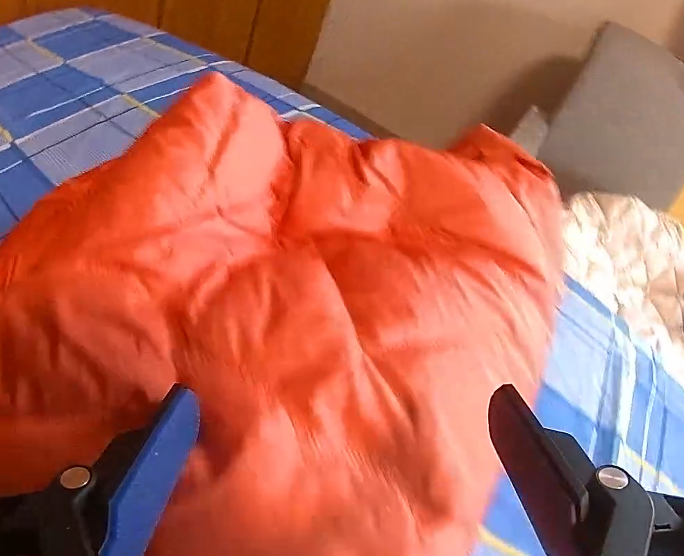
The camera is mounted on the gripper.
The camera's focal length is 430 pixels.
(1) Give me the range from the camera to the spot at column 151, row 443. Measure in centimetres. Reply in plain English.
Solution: Along the camera's viewing axis, the spot at column 151, row 443 is 7.9 cm out.
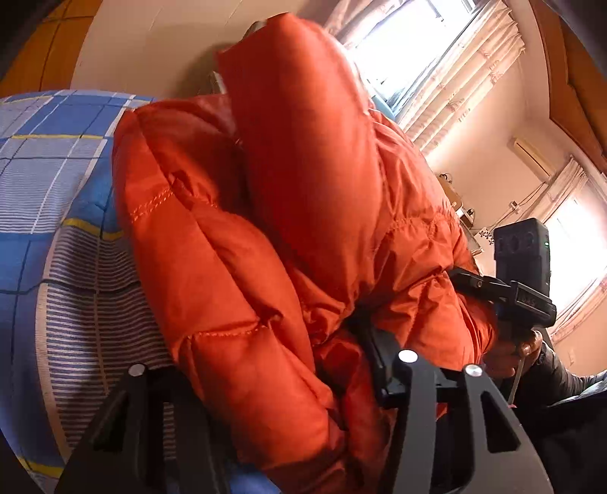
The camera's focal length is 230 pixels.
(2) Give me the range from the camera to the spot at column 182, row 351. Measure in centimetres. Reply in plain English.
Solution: Along the camera's viewing axis, the spot at column 182, row 351 is 6.1 cm out.
